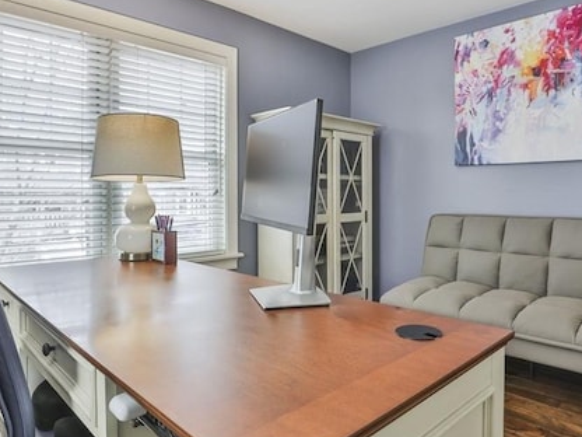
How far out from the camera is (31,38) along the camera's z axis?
2.45 m

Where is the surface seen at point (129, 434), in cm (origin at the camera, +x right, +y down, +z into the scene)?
(-32, 43, 93)

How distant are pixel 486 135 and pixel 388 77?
109 centimetres

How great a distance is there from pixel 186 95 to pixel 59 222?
112cm

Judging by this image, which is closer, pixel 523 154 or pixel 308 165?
pixel 308 165

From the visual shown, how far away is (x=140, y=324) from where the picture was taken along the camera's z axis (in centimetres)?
112

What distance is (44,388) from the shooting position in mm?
1441

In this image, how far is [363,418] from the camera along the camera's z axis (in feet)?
2.14

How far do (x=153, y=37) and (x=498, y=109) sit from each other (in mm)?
2364

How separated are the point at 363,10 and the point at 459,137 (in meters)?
1.18

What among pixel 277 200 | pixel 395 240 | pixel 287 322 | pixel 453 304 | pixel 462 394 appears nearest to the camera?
pixel 462 394

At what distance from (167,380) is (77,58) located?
2.37 meters

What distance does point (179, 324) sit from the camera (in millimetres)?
1111

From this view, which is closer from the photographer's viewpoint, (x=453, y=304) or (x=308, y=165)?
(x=308, y=165)

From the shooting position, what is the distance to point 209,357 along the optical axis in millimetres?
891

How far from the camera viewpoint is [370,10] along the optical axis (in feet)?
10.2

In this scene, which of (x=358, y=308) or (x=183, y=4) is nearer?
(x=358, y=308)

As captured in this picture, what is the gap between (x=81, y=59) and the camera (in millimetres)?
2613

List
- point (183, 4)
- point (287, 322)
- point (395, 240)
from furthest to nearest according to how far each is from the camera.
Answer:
point (395, 240), point (183, 4), point (287, 322)

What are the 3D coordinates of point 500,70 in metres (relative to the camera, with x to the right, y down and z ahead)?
(1.49, -1.05, 2.98)

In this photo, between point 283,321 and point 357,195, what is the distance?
256 centimetres

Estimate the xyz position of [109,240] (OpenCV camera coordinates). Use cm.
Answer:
(-107, 13, 276)

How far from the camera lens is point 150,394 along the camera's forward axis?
75 centimetres
